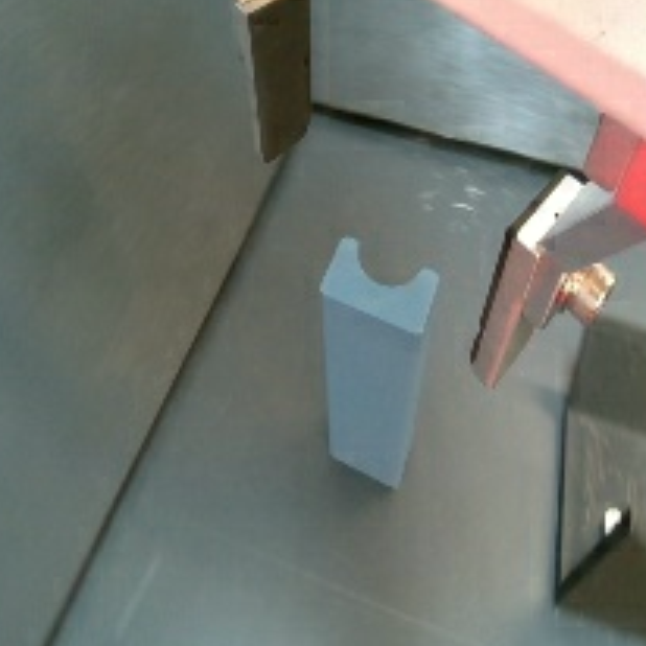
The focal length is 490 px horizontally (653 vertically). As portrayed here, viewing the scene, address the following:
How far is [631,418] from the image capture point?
24.6 centimetres

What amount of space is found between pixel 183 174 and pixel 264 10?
0.184 metres

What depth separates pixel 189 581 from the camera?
0.756 feet

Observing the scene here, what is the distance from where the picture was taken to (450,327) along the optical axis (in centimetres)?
29.0

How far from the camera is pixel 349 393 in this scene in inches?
8.20

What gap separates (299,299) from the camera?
11.99 inches

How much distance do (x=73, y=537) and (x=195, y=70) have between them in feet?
0.700

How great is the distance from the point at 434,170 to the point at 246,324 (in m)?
0.162

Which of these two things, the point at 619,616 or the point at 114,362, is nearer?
the point at 619,616

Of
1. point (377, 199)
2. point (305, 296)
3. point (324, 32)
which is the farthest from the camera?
point (324, 32)

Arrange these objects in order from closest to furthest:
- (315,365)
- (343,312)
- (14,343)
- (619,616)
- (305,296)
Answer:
(343,312), (619,616), (14,343), (315,365), (305,296)

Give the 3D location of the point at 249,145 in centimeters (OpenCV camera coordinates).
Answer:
(-4.9, -9.0, 33.4)

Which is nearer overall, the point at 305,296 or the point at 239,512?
the point at 239,512

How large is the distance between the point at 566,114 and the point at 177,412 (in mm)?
294

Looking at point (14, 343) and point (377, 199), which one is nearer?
point (14, 343)

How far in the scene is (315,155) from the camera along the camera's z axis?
0.366 meters

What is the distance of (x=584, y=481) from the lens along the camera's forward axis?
0.774 feet

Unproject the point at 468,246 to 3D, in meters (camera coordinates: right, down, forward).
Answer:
(0.096, -0.038, 0.319)

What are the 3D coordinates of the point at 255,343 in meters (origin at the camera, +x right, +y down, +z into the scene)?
(-0.039, 0.009, 0.290)

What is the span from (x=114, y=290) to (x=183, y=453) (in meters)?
0.072

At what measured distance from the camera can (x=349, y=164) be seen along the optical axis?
0.360 metres

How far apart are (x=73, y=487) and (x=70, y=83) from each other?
0.152 meters

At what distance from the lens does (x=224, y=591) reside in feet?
0.746
